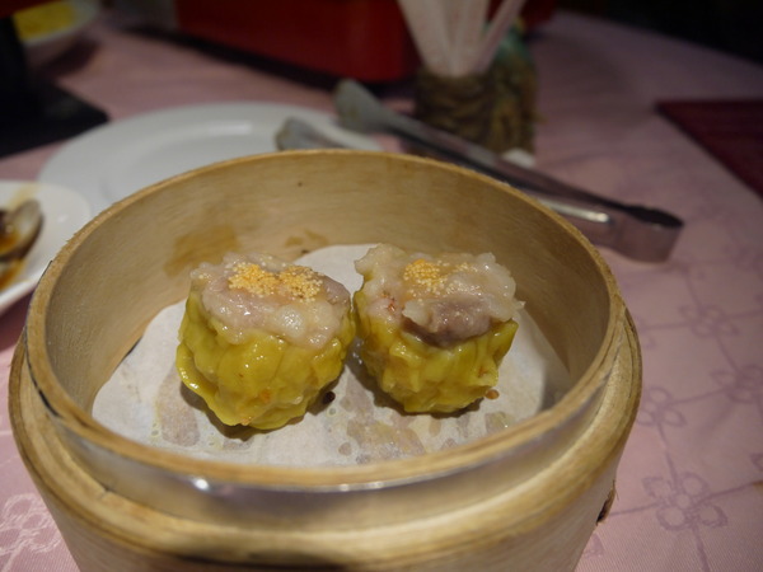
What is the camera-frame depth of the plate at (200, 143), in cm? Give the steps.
Edges: (40, 180), (328, 114)
Actual span parallel to the image plane: about 16.7 cm
Apparent span = sqrt((328 - 40)^2 + (180 - 114)^2) = 295 px
Focal length: about 620 px
Distance = focal length * actual span / apparent span = 620 * 16.7 / 295 = 35.1 cm
